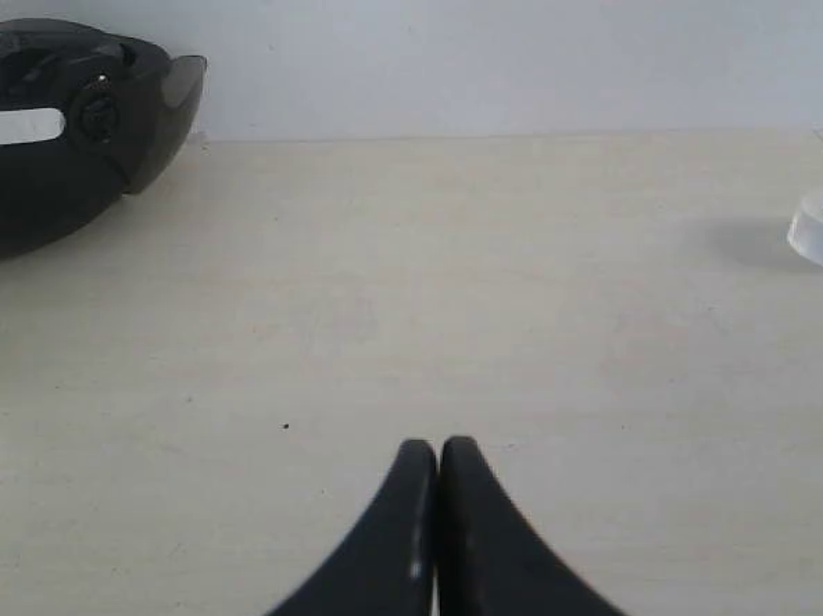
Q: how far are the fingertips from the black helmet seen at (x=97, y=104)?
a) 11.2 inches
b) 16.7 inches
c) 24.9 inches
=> b)
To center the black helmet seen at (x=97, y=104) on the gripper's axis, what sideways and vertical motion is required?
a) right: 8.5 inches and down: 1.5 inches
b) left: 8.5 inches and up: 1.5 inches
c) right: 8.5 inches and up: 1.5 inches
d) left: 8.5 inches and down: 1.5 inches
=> b)
